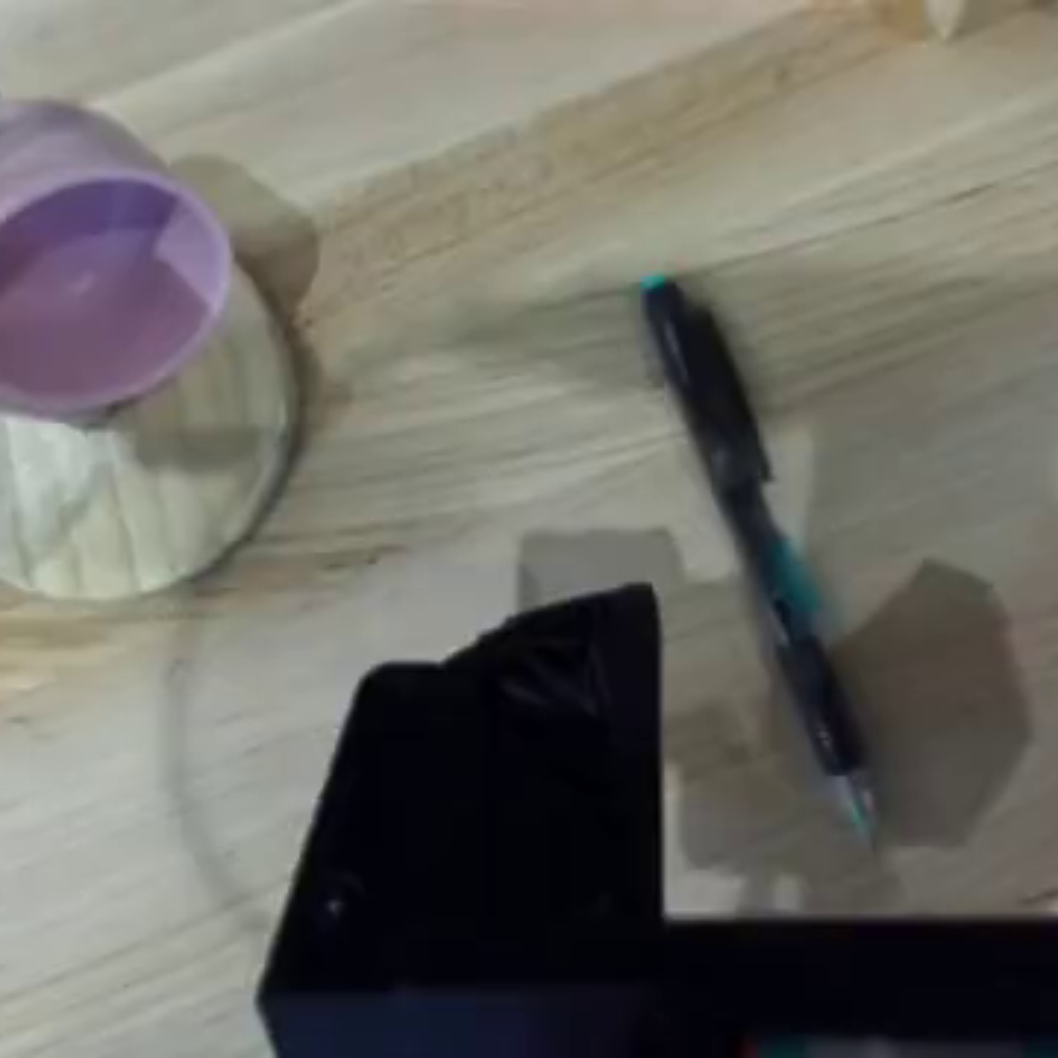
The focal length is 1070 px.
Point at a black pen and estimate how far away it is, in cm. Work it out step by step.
Pixel: (686, 336)
Opposite edges: (662, 277), (874, 812)
Size in the image = √((874 - 662)² + (812 - 277)²) = 575 px
Actual size ≈ 14.3 cm
Distance from the camera = focal length × actual size / size in the image = 1070 × 14.3 / 575 = 26.6 cm
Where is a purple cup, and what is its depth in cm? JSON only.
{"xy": [60, 251], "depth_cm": 23.3}
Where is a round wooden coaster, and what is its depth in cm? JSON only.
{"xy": [92, 512], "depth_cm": 26.7}
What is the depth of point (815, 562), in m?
0.269
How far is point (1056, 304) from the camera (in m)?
0.267
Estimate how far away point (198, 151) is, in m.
0.275
